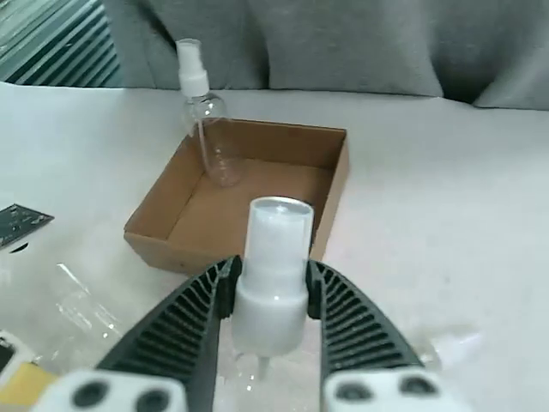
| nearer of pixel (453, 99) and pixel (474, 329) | Pixel (474, 329) |
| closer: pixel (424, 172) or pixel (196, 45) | Pixel (196, 45) |
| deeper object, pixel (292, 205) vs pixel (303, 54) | Pixel (303, 54) |
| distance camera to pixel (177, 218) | 36.9 cm |
